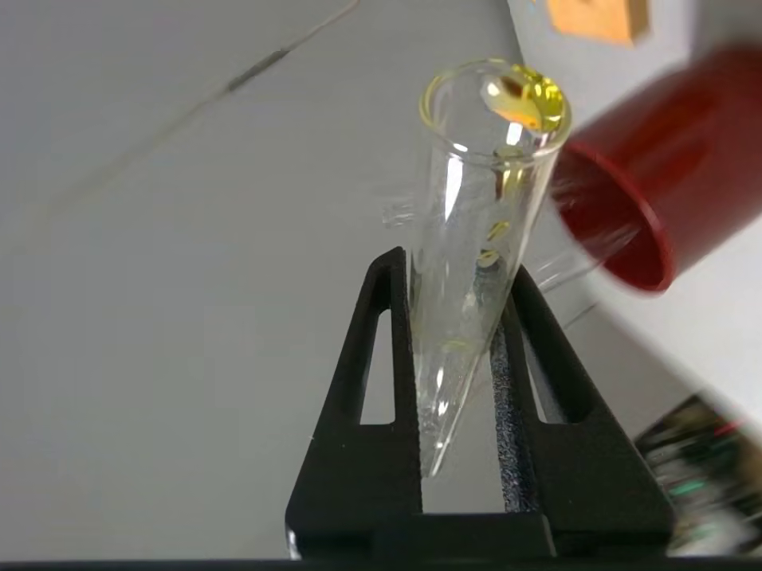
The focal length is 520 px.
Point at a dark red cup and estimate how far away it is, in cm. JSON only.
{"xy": [689, 158], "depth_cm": 19.8}
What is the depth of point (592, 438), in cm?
7.7
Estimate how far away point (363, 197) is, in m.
0.41
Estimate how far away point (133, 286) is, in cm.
37.5
